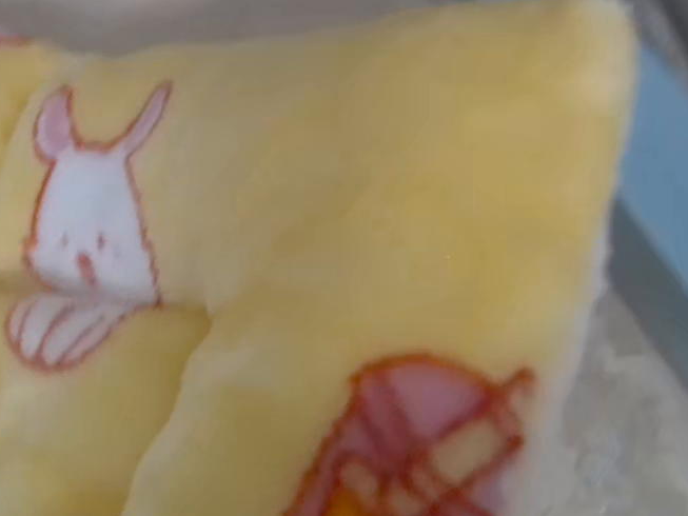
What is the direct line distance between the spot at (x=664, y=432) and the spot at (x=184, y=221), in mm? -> 140 millimeters
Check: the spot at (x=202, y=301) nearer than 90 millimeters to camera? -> No
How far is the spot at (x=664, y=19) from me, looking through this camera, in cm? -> 21.8 centimeters
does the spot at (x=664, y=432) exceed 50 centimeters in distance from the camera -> No
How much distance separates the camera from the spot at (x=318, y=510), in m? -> 0.110 meters
